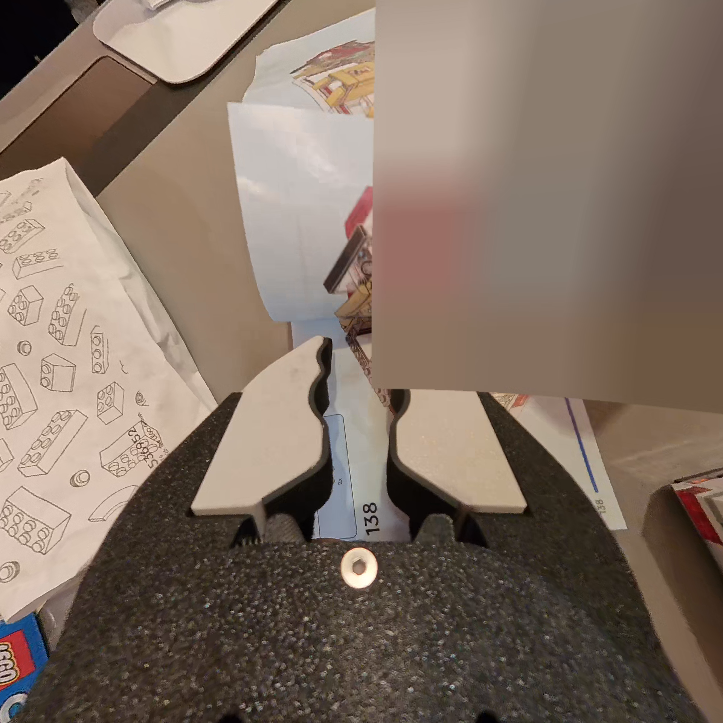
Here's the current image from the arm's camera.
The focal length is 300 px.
**Question:** Let me know the depth of the point at (x=36, y=112).
1: 26.7cm
2: 40.8cm
**Answer:** 1

**Question:** please estimate depth for the point at (x=29, y=114)
1: 89.2cm
2: 26.9cm
3: 49.0cm
**Answer:** 2

**Question:** What's the camera's distance to the point at (x=531, y=412)?
1: 13.3cm
2: 6.3cm
3: 3.0cm
**Answer:** 1

**Question:** Tell which is farther away: the point at (x=277, y=112) or the point at (x=125, y=213).
1: the point at (x=277, y=112)
2: the point at (x=125, y=213)
**Answer:** 2

**Question:** What's the camera's distance to the point at (x=685, y=524)?
1: 11.6cm
2: 6.8cm
**Answer:** 1

**Question:** Need depth of the point at (x=542, y=702) from the camera.
1: 1.8cm
2: 3.7cm
**Answer:** 2

**Question:** Roughly how far is the point at (x=29, y=114) from the point at (x=531, y=412) in the actual scene?
1: 22.5cm
2: 46.2cm
**Answer:** 2

